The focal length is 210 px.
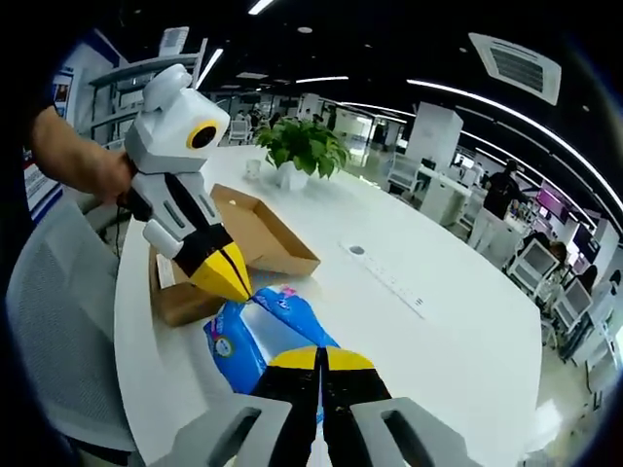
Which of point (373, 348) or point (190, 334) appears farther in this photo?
point (373, 348)

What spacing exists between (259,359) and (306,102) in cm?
707.0

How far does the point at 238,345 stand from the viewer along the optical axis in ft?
0.423

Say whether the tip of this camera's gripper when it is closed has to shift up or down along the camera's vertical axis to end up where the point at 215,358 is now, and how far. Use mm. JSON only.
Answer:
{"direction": "down", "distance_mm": 34}

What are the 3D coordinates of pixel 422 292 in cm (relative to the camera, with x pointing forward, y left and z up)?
(45.6, -25.2, -10.4)

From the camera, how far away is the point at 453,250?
2.259 feet

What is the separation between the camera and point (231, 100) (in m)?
4.621

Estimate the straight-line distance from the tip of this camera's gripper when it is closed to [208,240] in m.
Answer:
0.115

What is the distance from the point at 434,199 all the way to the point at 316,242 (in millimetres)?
2890

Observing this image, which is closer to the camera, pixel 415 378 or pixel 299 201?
pixel 415 378

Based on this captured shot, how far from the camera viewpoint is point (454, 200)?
264.5 centimetres

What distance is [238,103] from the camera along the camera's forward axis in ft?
15.716

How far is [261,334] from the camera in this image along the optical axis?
13.8cm

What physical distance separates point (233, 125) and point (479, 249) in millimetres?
5419

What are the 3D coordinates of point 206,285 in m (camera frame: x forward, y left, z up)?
(0.137, 0.085, -0.027)

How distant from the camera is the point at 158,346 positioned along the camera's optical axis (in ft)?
0.726

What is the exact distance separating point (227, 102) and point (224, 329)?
22.859 feet

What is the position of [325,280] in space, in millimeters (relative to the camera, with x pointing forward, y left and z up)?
(431, -11, -64)

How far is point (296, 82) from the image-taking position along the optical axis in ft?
15.916

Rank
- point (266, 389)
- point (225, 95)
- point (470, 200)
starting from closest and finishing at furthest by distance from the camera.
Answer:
point (266, 389) < point (470, 200) < point (225, 95)

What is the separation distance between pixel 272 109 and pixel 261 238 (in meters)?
6.702

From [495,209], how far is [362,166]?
12.092ft

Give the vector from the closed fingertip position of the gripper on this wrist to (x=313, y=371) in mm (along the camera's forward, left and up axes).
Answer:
(-50, 14, 3)

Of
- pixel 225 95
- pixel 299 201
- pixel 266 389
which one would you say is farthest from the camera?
pixel 225 95

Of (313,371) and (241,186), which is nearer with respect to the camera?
(313,371)

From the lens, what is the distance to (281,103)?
5.289 m

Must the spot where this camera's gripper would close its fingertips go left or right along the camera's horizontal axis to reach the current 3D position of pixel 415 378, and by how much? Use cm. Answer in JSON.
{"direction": "right", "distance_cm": 14.7}
